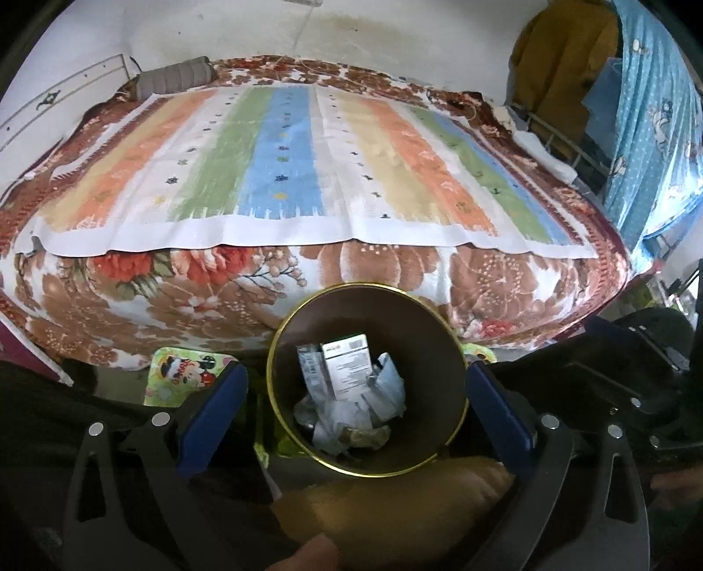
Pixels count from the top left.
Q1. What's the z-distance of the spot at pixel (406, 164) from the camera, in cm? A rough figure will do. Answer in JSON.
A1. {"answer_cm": 52}

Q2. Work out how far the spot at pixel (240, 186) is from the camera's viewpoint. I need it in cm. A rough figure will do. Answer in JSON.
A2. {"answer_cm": 36}

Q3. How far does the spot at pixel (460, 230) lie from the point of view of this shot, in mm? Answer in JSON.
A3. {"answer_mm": 393}

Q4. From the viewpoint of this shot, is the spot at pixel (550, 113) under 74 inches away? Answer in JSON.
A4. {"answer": true}

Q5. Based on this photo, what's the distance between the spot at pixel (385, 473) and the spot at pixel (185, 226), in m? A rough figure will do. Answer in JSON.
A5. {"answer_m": 0.37}

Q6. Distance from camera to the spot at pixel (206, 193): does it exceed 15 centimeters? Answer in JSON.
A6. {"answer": true}

